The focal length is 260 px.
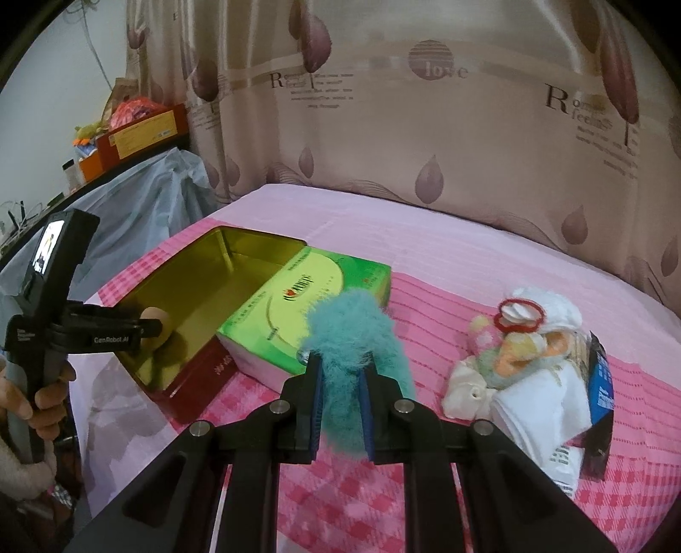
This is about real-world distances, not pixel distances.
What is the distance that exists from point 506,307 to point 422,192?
1.028 feet

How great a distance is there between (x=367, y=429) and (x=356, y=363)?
0.035 metres

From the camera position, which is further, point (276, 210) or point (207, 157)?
point (207, 157)

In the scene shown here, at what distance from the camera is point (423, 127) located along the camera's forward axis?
1.227ft

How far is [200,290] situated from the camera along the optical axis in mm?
325

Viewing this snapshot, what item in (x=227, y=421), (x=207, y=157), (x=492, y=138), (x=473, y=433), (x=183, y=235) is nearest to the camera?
(x=473, y=433)

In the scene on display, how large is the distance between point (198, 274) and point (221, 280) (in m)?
0.049

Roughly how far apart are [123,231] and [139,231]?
6.4 cm

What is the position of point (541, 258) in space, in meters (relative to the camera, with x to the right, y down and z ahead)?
(0.325, -0.048, 0.330)

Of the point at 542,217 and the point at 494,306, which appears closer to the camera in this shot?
the point at 494,306

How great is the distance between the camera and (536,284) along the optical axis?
0.946 ft

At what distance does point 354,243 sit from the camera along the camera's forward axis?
385mm

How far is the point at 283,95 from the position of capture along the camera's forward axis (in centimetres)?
46.9

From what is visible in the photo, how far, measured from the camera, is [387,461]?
0.062 meters

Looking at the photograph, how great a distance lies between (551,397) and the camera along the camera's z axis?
12.6cm

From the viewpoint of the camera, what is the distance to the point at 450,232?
0.396m

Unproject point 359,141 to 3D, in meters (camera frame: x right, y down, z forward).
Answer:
(0.039, -0.288, 0.456)

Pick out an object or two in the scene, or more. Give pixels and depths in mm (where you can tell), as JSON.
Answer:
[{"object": "green tissue pack", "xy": [307, 306]}, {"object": "teal fluffy pom-pom", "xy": [356, 332], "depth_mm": 113}]
